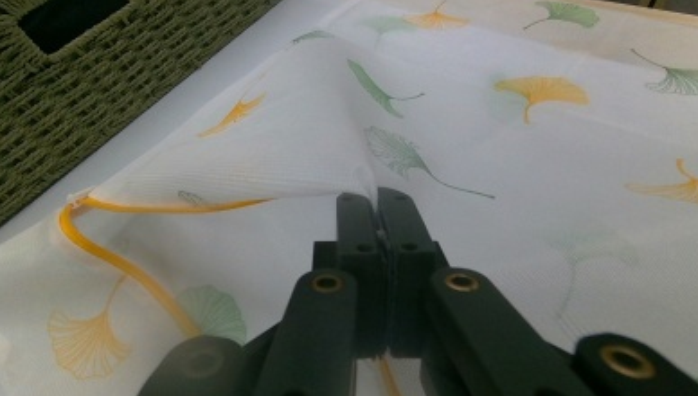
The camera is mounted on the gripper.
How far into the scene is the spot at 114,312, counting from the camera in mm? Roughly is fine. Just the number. 221
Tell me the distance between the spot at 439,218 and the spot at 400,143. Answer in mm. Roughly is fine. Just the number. 62
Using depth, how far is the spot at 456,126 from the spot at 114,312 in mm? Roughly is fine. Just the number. 238
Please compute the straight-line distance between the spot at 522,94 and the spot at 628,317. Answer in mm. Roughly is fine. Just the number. 152
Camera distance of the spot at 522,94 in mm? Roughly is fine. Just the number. 266
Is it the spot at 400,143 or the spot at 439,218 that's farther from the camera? spot at 400,143
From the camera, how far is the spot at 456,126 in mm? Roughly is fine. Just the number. 258
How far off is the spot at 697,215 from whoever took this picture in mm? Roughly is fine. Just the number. 199
